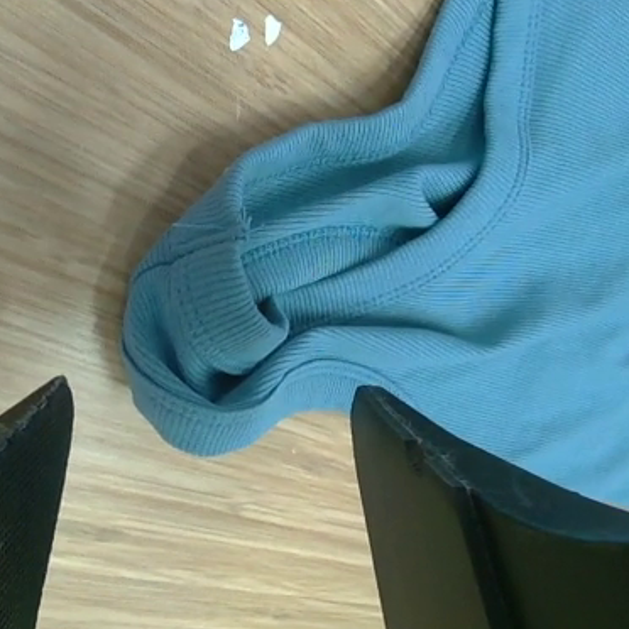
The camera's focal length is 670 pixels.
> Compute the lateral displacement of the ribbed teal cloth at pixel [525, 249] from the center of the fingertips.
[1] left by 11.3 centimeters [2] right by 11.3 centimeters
[2] right by 11.3 centimeters
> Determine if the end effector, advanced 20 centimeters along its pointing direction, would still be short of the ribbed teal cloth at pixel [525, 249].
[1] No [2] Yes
[1] No
